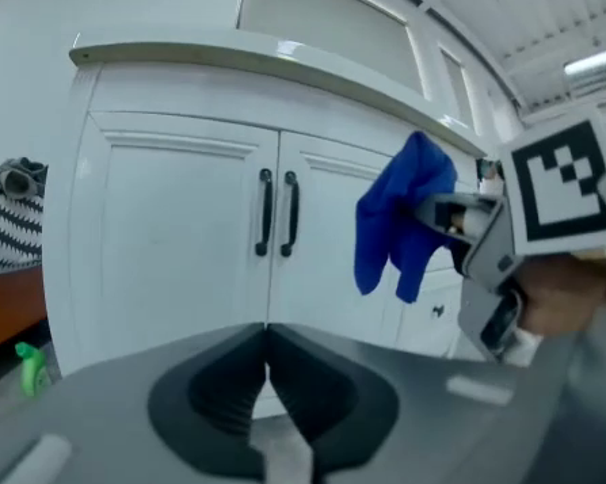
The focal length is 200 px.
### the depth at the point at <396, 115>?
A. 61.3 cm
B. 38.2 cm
B. 38.2 cm

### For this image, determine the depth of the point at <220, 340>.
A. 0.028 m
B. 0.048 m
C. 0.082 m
C. 0.082 m

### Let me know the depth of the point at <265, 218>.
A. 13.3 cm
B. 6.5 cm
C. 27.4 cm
C. 27.4 cm

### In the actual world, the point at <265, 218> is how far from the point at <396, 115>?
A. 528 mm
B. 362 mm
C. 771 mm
B. 362 mm

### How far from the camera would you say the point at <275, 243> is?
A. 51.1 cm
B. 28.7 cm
B. 28.7 cm

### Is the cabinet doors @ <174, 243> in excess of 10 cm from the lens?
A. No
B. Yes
B. Yes

